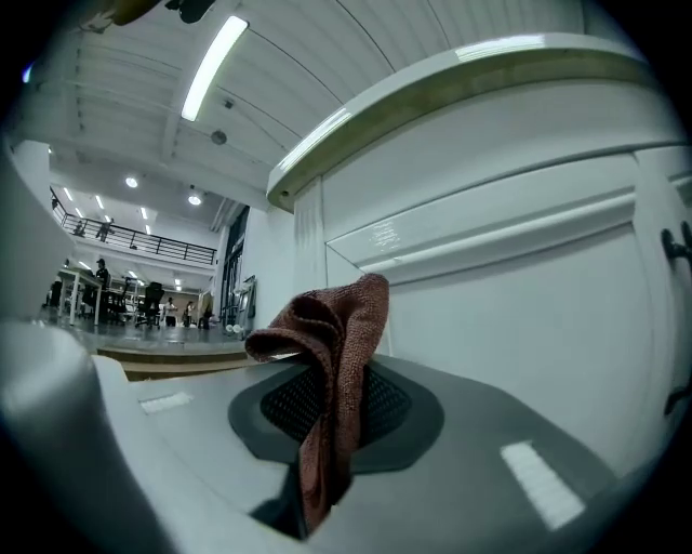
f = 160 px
What depth would a depth sensor at the camera report for the surface at (253, 192)? -> Along the camera's viewing axis, the surface at (253, 192) is 105.2 inches out.
Depth estimate for the surface at (380, 205), please. -> The distance from the camera to the surface at (380, 205) is 4.9 inches.
Range to the cloth near (330, 358)? -> The picture puts the cloth near (330, 358) at a depth of 3.3 inches.
Report the depth value at the surface at (233, 305). -> The distance between the lens and the surface at (233, 305) is 128.1 inches.
